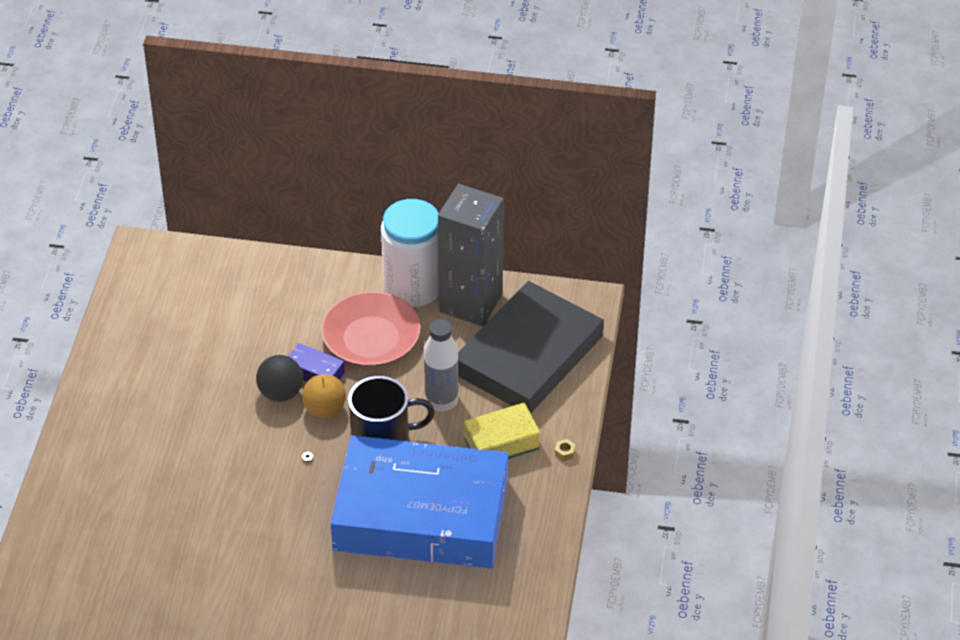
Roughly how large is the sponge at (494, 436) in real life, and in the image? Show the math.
True size: about 9.8 cm
Endpoints: (468, 445), (535, 425)
Size in the image = sqrt((535 - 468)^2 + (445 - 425)^2) = 70 px
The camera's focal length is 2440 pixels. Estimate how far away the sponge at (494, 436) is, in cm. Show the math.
Distance from the camera = focal length * true size / size in the image = 2440 * 9.8 / 70 = 341.6 cm
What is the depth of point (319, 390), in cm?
339.1
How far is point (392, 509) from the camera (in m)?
3.243
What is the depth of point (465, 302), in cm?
352.4
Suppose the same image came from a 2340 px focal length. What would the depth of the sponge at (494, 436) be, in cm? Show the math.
Distance from the camera = focal length * true size / size in the image = 2340 * 9.8 / 70 = 327.6 cm
